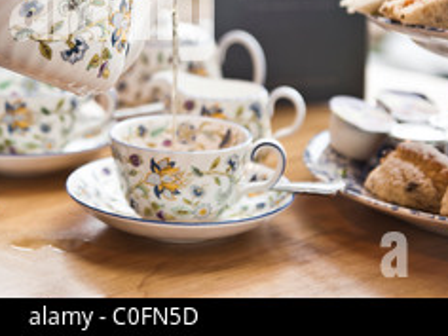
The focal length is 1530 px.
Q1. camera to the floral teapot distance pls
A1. Roughly 970 millimetres.

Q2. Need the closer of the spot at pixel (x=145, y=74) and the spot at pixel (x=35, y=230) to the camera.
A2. The spot at pixel (x=35, y=230) is in front.

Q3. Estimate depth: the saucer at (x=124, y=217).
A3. 1020 millimetres.

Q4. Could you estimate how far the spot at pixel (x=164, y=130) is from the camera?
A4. Roughly 1098 millimetres.

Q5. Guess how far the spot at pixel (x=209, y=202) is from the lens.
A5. Depth: 1027 millimetres.

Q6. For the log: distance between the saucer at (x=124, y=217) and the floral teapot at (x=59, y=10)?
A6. I'd say 152 millimetres.

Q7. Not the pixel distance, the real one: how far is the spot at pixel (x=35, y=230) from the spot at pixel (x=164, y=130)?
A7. Close to 120 millimetres.

